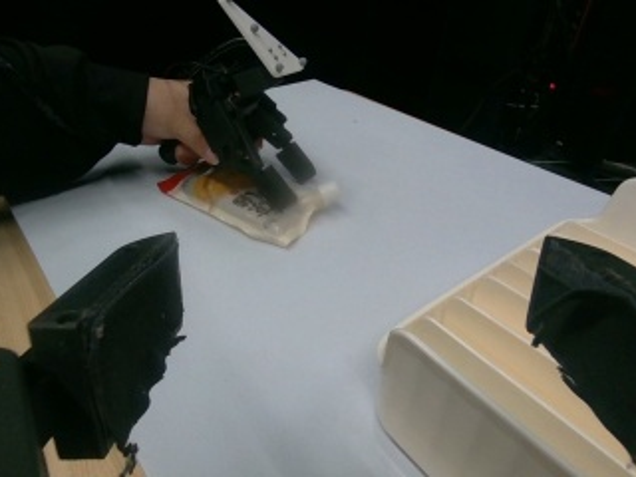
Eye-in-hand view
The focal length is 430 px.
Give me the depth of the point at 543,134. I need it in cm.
197.9
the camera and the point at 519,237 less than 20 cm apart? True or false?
false
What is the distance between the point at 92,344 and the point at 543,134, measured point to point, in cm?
224.7
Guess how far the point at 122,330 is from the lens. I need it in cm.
6.8
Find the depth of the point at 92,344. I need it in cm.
6.1
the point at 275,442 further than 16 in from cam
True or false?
false
